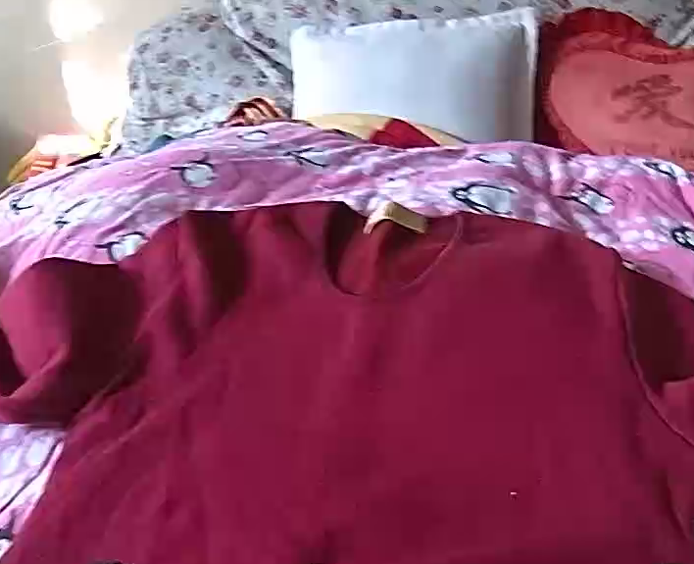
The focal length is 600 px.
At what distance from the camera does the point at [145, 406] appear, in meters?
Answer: 0.344 meters
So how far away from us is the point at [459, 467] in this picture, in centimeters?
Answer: 27.1 centimeters
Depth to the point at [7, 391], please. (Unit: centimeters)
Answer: 36.7 centimeters
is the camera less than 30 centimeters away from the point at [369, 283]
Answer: No
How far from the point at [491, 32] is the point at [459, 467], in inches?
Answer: 32.2 inches
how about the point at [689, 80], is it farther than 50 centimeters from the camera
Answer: Yes
